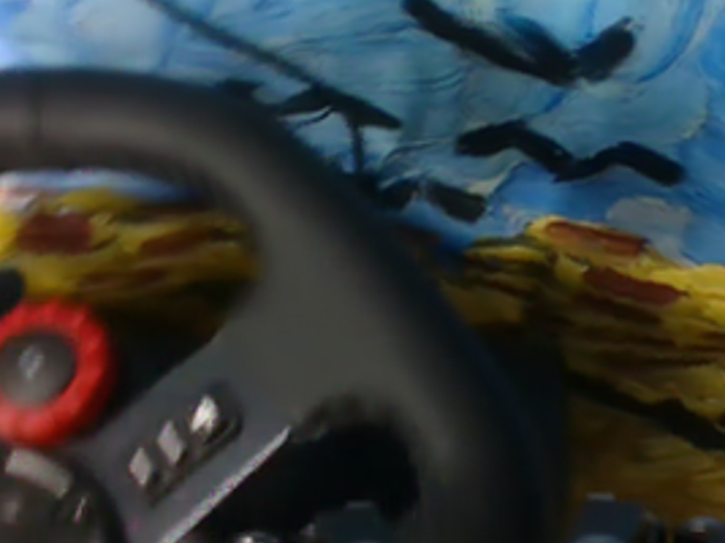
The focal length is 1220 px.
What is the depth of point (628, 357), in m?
0.418
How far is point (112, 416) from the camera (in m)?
0.305
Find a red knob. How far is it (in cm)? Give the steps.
Position in the image: (39, 362)
Edges: (42, 302), (42, 446)
Size in pixels = 446 - 302 = 144 px
True size ≈ 3.6 cm
Depth = focal length · true size / size in pixels = 1220 · 3.6 / 144 = 30.5 cm
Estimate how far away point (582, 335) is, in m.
0.416
